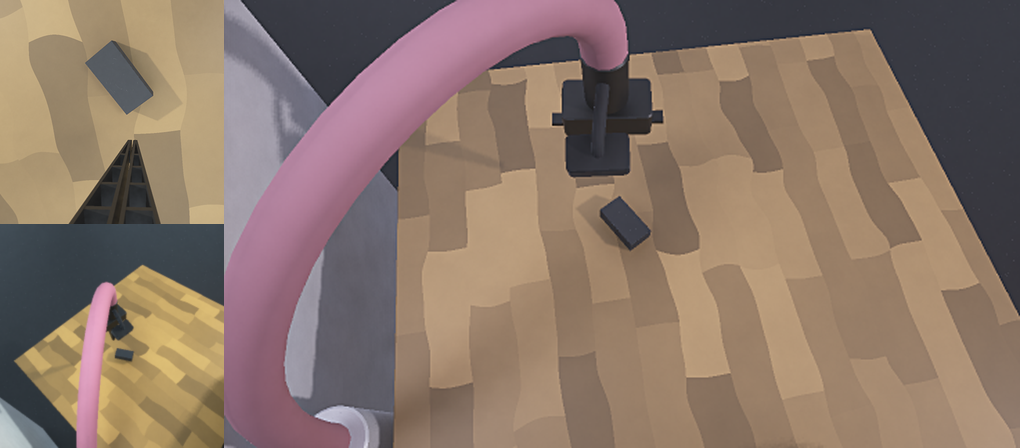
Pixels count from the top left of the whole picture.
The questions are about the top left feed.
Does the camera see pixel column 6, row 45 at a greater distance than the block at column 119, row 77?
Yes.

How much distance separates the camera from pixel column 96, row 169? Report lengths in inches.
12 in.

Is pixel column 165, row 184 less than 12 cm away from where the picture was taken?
No.

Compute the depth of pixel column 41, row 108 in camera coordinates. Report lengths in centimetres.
29 cm.

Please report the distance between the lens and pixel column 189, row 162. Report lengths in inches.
11 in.

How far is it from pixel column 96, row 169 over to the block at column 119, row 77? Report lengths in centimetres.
15 cm.

